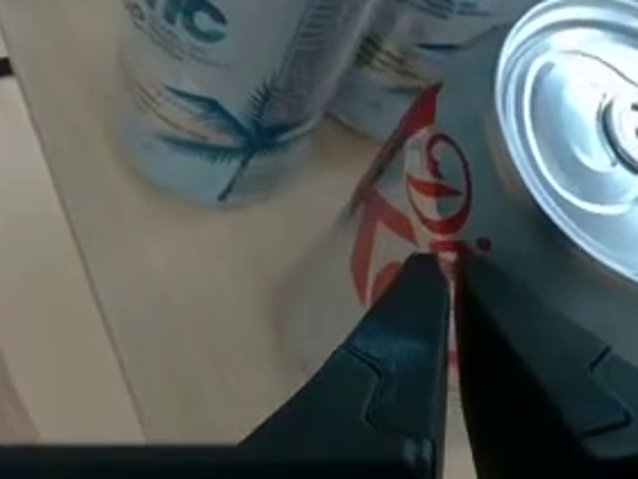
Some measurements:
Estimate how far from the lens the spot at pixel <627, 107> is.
I'd estimate 0.119 m.
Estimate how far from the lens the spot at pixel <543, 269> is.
I'd estimate 0.112 m.
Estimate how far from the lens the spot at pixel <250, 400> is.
I'd estimate 0.202 m.
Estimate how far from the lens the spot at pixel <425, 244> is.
I'd estimate 0.128 m.
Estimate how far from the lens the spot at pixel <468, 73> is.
I'd estimate 0.121 m.
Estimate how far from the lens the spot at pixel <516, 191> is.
I'd estimate 0.110 m.
